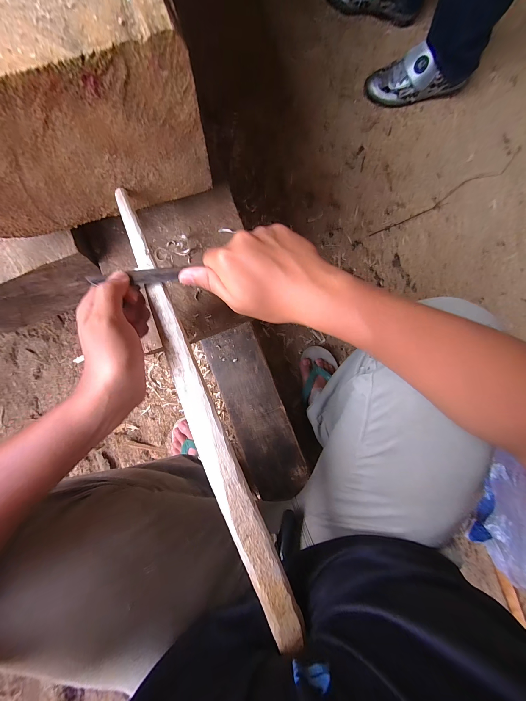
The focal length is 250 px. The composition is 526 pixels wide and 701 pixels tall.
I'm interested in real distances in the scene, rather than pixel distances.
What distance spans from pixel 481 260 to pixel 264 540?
3.167 ft

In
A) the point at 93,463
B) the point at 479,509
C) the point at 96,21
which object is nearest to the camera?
the point at 96,21

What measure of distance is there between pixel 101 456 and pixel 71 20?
71.9 cm

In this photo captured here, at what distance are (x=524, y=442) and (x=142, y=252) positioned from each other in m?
0.38

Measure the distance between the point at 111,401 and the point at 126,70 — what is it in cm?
24.1

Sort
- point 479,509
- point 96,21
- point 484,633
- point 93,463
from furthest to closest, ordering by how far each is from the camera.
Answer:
point 479,509 > point 93,463 > point 484,633 > point 96,21

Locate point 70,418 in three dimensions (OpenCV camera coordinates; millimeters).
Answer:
(-154, 55, 200)

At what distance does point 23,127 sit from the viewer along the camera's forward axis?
0.586 ft

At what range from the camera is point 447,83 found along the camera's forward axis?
2.272ft

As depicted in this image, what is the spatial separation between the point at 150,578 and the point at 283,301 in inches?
11.99

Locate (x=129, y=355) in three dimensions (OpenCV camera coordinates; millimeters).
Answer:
(-114, 5, 215)

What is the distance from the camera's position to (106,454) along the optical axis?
0.62 metres

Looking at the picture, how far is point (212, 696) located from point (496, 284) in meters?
1.07

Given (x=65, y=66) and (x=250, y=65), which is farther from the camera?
(x=250, y=65)

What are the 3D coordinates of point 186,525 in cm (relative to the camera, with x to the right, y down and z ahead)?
(-8.9, 20.5, 29.3)

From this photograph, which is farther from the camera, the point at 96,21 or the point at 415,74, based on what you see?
the point at 415,74

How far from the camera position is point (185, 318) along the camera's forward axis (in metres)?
0.34

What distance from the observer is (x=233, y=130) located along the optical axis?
0.64 meters

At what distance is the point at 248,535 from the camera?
0.25 m

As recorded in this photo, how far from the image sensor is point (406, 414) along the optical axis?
0.916 ft

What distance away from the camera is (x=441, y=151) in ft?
2.52

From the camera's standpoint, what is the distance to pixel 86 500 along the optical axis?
0.25 m

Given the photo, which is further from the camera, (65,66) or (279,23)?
(279,23)
